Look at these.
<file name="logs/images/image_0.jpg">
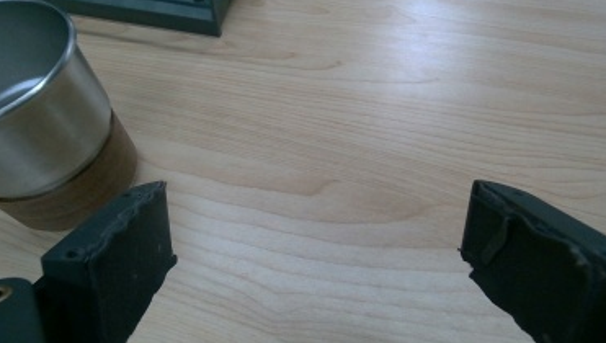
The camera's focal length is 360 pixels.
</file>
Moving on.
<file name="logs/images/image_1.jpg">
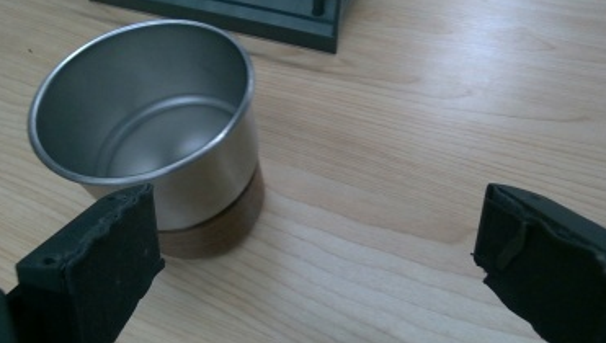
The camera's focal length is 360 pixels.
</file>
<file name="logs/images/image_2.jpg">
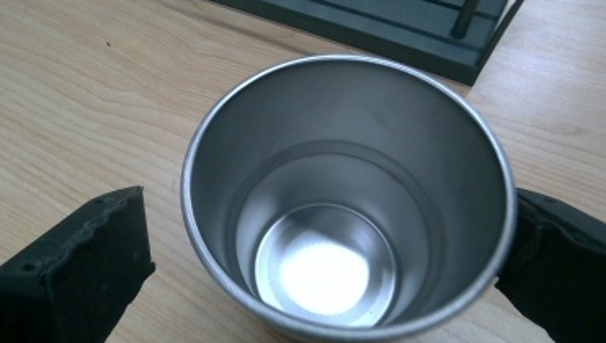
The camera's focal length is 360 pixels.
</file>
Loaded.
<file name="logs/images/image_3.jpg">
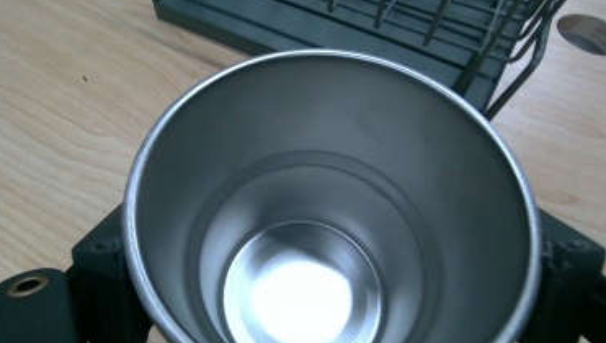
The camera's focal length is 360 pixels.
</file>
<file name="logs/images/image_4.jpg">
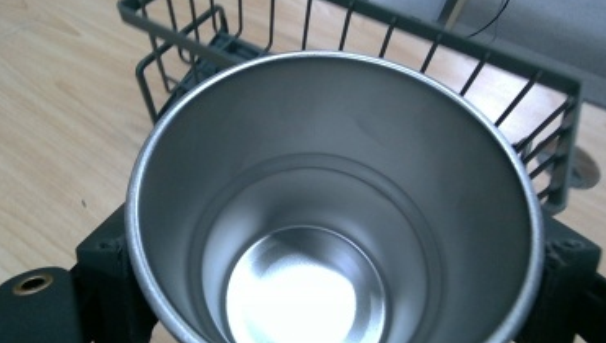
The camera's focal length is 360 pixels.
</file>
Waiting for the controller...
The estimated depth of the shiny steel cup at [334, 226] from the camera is 117 millimeters.
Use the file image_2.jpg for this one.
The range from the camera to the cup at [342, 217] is 149 millimeters.
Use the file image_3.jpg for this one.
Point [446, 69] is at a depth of 212 millimeters.
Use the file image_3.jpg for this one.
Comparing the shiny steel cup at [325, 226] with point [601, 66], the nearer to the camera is the shiny steel cup at [325, 226].
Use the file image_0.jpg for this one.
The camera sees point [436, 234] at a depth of 178 millimeters.
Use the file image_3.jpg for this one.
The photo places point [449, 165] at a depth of 78 millimeters.
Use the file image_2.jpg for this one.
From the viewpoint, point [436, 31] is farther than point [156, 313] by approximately 67 millimeters.
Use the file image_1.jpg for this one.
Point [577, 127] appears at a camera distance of 214 millimeters.
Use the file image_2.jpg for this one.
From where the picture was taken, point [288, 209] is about 148 millimeters away.
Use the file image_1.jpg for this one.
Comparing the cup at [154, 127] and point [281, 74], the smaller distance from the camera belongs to the cup at [154, 127].
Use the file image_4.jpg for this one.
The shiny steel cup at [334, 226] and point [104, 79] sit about 270 millimeters from each other.
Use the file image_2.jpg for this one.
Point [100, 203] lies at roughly 74 millimeters from the camera.
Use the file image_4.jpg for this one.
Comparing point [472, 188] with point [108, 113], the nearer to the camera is point [472, 188].
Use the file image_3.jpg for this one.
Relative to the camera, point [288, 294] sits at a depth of 108 millimeters.
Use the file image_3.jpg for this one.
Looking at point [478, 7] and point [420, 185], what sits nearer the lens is point [420, 185].
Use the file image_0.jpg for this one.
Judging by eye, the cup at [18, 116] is 113 millimeters from the camera.
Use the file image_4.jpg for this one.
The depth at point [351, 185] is 102 millimeters.
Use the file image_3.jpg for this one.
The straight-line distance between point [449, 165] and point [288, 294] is 61 millimeters.
